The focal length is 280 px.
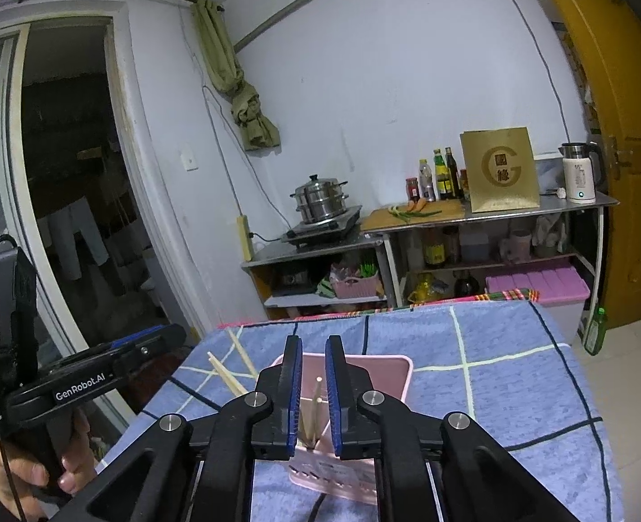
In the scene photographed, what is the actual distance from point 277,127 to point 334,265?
93.7 centimetres

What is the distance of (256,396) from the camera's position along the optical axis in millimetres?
76

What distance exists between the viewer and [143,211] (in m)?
1.12

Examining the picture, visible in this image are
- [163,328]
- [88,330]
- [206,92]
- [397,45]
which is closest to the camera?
[163,328]

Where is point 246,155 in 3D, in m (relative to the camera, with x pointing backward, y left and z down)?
(-1.546, 0.438, -0.636)

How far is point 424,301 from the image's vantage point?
1.34 m

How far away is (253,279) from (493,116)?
156.4cm

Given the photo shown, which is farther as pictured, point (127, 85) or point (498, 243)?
point (498, 243)

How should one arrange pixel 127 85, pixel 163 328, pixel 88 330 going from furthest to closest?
1. pixel 88 330
2. pixel 127 85
3. pixel 163 328

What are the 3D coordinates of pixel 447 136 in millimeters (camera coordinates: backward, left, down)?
(-1228, -658, -652)

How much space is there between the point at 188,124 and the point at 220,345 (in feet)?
3.67

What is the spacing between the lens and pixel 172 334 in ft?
0.57

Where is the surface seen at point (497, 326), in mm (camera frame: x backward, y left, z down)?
(-393, -303, 108)

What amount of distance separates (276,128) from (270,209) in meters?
0.51

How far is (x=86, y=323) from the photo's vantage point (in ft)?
7.40

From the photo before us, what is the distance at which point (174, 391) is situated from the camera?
48.3 centimetres

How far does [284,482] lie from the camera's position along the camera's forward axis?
255 mm

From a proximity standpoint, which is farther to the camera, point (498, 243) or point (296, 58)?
point (296, 58)

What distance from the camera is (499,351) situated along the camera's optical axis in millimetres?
345

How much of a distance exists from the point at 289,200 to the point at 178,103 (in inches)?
35.78

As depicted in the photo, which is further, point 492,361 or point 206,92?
point 206,92

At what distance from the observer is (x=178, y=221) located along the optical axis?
3.624 ft

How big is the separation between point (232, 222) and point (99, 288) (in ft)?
8.28
